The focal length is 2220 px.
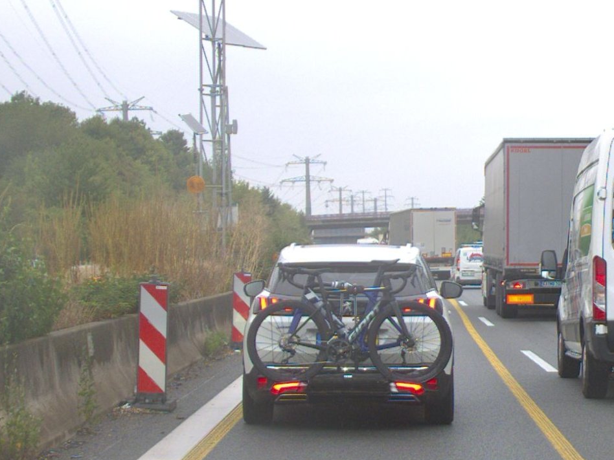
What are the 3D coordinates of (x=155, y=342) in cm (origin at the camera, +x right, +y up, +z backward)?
(-162, -120, -2377)

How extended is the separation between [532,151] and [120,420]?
29976mm

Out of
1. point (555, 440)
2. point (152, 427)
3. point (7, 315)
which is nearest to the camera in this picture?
point (7, 315)

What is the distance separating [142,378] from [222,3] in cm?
2771

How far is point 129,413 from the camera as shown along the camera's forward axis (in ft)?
65.4

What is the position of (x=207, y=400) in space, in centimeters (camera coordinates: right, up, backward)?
(-98, -168, -2202)

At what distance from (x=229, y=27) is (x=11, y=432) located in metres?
34.7

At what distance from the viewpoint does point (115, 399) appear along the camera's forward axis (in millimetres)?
20091

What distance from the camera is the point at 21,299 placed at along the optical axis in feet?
53.6

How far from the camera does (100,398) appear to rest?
18689 mm

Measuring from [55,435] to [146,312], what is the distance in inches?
207

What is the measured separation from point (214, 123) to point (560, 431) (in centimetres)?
2621

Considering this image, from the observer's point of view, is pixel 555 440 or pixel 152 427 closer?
pixel 555 440

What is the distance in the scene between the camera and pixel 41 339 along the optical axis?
16.9 m

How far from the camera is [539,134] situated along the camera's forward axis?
4769cm

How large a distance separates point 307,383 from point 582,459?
2581mm

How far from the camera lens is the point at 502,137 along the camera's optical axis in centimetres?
4770

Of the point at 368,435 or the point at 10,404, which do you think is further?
the point at 368,435

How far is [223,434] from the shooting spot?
18001mm

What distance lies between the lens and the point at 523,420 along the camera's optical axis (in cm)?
1971

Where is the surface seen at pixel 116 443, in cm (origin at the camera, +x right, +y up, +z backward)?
(-148, -164, -1722)

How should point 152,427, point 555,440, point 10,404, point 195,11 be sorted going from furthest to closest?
point 195,11
point 152,427
point 555,440
point 10,404

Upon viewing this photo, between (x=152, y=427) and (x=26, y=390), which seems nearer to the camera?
(x=26, y=390)
